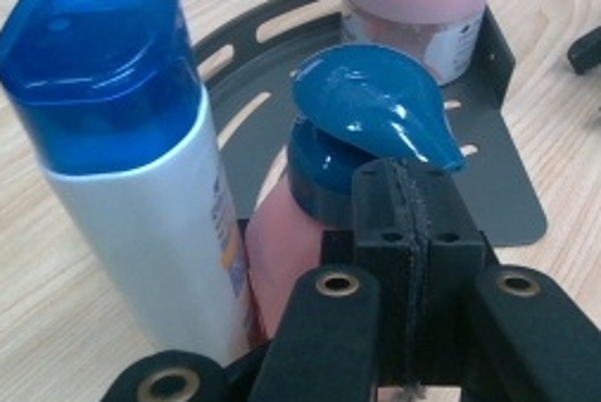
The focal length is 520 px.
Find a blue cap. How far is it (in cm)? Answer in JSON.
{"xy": [91, 58], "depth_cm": 9.1}
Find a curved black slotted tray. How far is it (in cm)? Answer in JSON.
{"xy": [495, 184], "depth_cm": 29.2}
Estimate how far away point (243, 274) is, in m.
0.15
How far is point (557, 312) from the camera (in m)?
0.07
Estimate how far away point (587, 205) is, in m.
0.29
